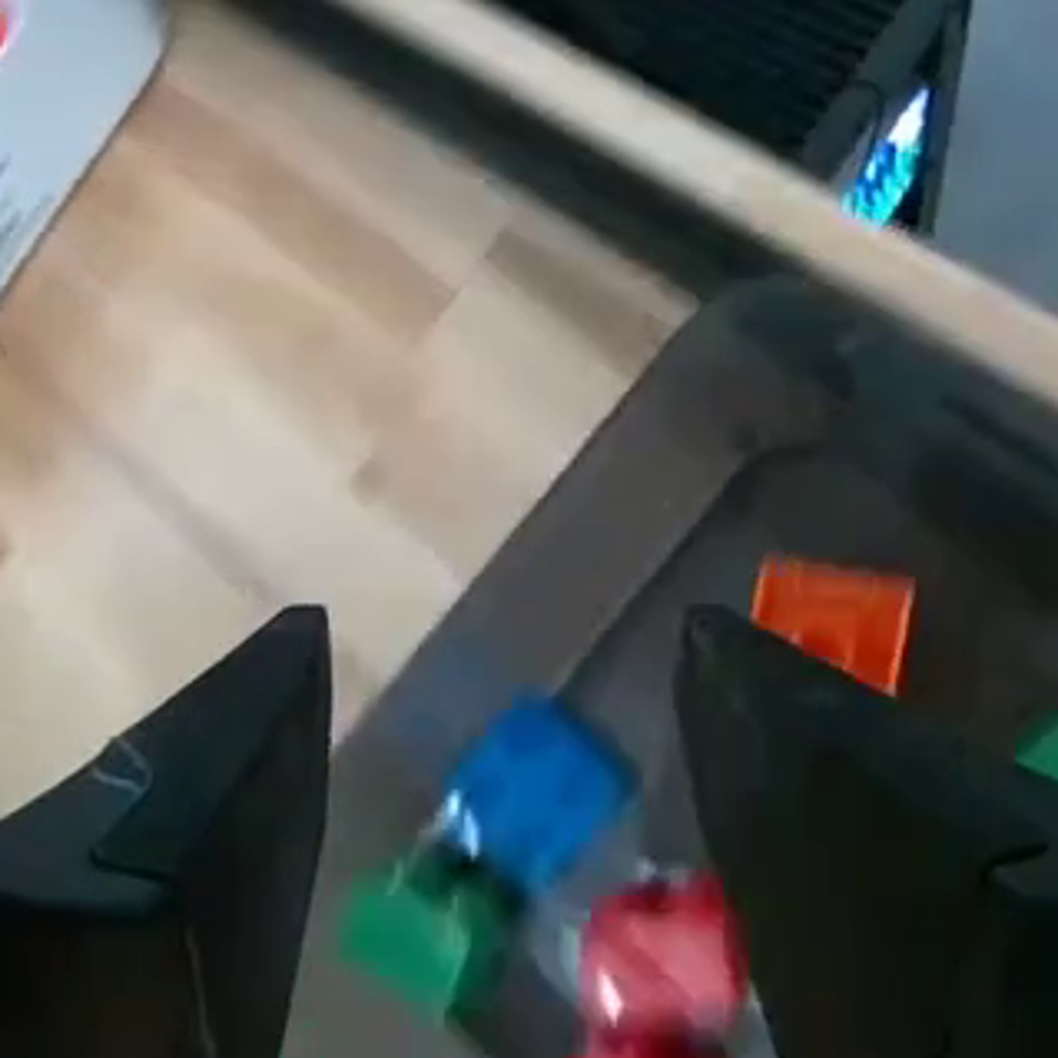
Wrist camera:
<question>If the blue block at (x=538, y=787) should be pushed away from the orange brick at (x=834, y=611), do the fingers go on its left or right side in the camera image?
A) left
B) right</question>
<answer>B</answer>
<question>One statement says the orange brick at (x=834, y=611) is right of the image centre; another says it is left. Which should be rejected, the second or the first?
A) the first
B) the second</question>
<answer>B</answer>
